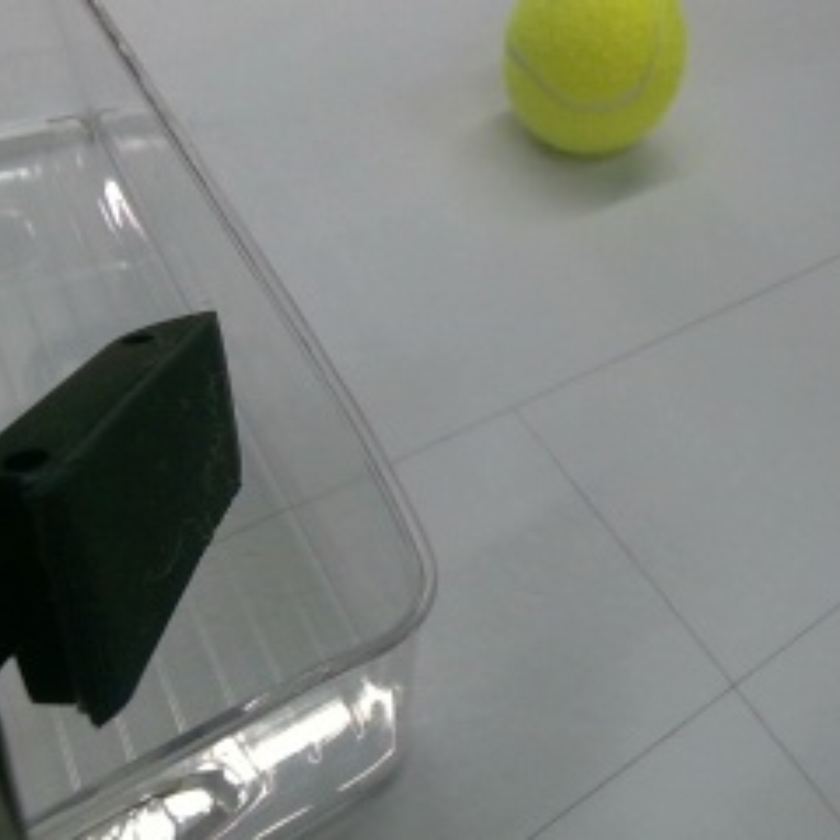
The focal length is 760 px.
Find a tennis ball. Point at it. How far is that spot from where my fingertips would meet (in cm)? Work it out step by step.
Where the fingertips would meet: pixel (533, 387), depth ≈ 10.8 cm
Tennis ball: pixel (596, 50), depth ≈ 24.8 cm
Ahead = object depth - fingertip depth = 24.8 - 10.8 = 14.0 cm
Right of the fingertips ≈ 2.7 cm
Down from the fingertips ≈ -11.6 cm
Total distance = √(ahead² + right² + down²) = √(14.0² + 2.7² + (-11.6)²) = 18.4 cm
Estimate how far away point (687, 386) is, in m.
0.23
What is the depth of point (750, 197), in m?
0.29
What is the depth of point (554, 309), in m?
0.24
